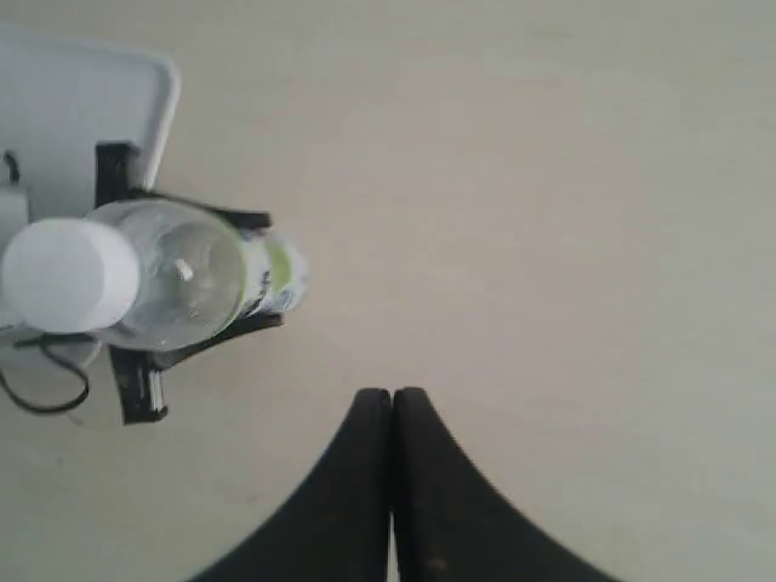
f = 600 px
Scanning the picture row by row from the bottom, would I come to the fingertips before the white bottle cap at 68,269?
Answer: yes
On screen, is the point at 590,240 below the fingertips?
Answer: no
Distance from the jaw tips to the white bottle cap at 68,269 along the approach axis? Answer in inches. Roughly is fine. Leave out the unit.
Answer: 3
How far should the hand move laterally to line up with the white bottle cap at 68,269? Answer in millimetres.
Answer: 106 to the left
